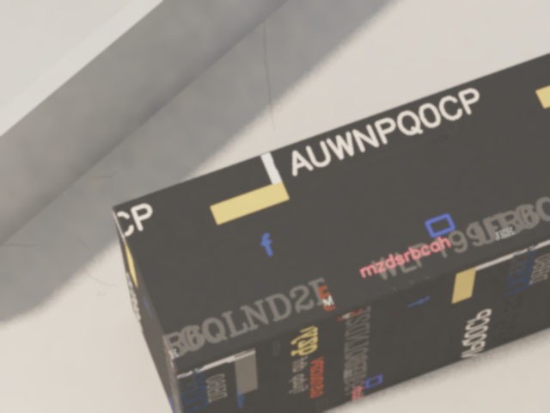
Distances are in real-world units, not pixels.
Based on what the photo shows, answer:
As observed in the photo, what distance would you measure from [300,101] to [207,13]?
0.056 metres

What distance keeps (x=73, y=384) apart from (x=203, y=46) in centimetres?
14.0

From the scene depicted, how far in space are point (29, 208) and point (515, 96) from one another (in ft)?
0.640

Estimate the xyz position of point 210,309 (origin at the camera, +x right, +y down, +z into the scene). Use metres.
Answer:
(-0.021, 0.034, 0.713)

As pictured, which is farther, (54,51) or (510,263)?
(54,51)

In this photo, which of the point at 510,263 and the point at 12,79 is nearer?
the point at 510,263

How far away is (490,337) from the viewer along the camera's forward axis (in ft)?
2.594

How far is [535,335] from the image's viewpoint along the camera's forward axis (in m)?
0.806

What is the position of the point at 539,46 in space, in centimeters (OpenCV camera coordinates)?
(10.4, -6.3, 85.7)

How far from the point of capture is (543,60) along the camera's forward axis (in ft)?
2.459

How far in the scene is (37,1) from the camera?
866mm

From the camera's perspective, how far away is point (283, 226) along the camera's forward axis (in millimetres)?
725

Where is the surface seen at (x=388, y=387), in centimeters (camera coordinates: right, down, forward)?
(4.2, 6.6, 79.8)

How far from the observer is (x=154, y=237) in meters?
0.724

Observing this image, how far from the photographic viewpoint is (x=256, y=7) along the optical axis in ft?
2.785

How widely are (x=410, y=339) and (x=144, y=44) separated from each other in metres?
0.147

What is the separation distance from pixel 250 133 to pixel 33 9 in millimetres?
102

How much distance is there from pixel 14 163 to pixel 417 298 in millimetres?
160

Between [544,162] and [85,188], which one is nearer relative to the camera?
[544,162]

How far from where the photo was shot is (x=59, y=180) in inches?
32.43

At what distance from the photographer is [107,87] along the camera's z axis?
798 millimetres
